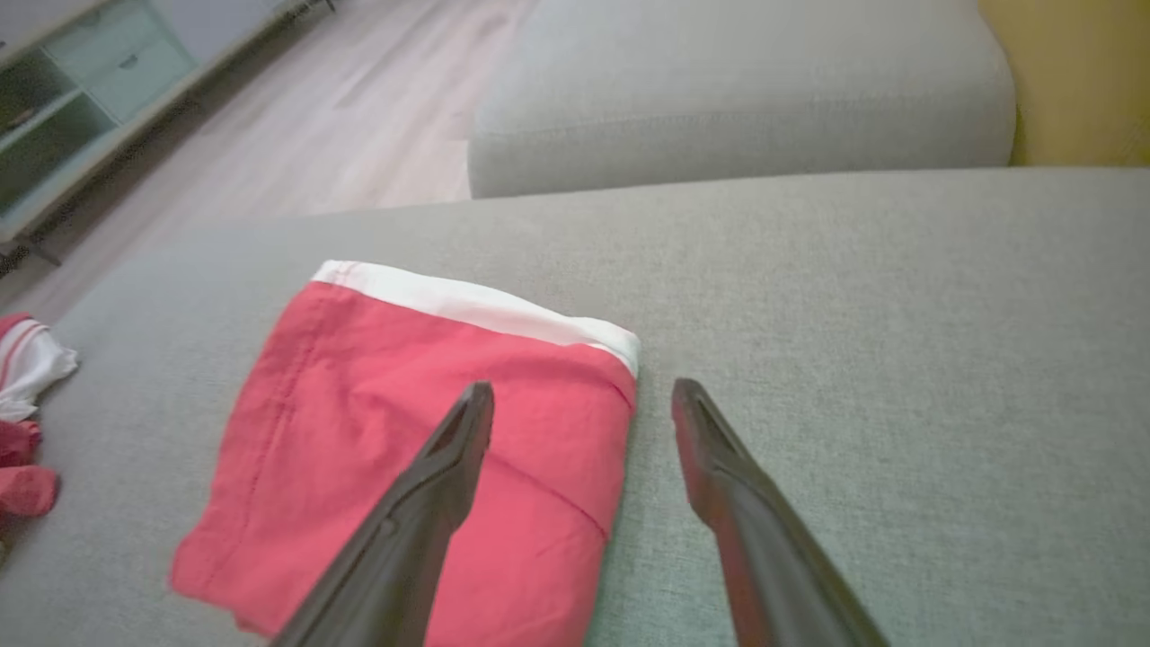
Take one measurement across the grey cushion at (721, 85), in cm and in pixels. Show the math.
Physical span ≈ 51.1 cm
Opposite edges: (484, 100), (1007, 68)
Apparent span = √((1007 - 484)² + (100 - 68)²) = 524 px
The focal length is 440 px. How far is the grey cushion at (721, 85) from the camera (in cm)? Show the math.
Depth = focal length × physical span / apparent span = 440 × 51.1 / 524 = 42.9 cm
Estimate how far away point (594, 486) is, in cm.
15.9
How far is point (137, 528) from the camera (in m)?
0.231
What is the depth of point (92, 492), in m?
0.255
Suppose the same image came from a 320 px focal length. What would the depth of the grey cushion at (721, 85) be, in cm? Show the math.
Depth = focal length × physical span / apparent span = 320 × 51.1 / 524 = 31.2 cm
